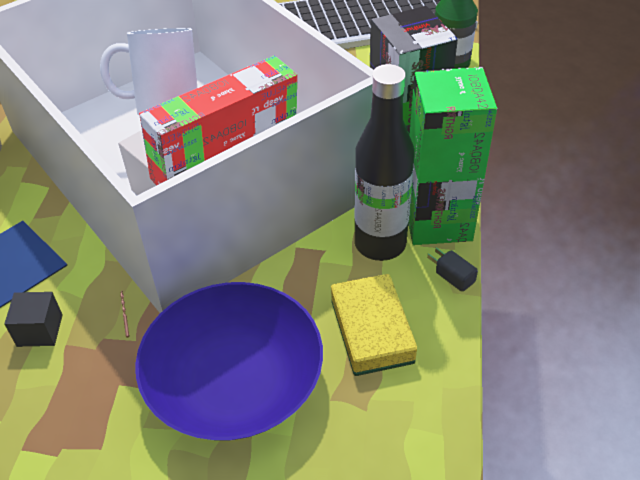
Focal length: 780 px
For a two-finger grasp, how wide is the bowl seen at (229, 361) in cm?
17.7 cm
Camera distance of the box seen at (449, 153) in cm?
78.7 cm
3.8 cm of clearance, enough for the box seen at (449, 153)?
nope
